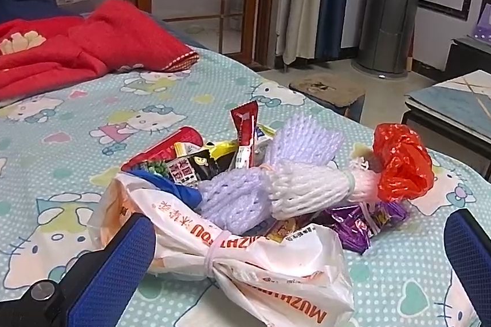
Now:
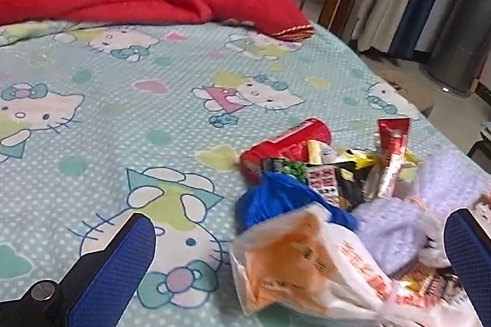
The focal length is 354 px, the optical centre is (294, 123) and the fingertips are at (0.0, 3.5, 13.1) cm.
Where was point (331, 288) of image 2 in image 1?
[159, 241]
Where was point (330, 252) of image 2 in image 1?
[146, 210]
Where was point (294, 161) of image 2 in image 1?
[157, 161]
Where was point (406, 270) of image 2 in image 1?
[268, 228]
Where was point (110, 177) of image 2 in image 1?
[26, 209]
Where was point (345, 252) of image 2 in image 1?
[161, 209]
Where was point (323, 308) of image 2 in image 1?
[160, 260]
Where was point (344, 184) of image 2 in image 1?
[201, 169]
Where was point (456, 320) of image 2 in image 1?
[299, 257]
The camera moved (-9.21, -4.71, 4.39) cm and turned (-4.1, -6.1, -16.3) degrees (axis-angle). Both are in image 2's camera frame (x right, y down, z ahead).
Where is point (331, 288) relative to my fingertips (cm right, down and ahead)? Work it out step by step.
Match in image 1: (159, 241)
Lens distortion: too large to triangulate
Estimated depth ≈ 15.8 cm
Right of the camera ≈ 1.8 cm
Down from the camera ≈ 8.1 cm
Offset = (right, down, depth) - fingertips = (1.8, 8.1, 15.8) - (0.0, 3.5, 13.1) = (1.8, 4.6, 2.7) cm
Between the fingers? no
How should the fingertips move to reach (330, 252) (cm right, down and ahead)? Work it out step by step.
Match in image 1: (146, 210)
Lens distortion: too large to triangulate
Estimated depth ≈ 15.4 cm
Right of the camera ≈ 1.6 cm
Down from the camera ≈ 5.9 cm
Offset = (right, down, depth) - fingertips = (1.6, 5.9, 15.4) - (0.0, 3.5, 13.1) = (1.6, 2.4, 2.3) cm
Between the fingers? no
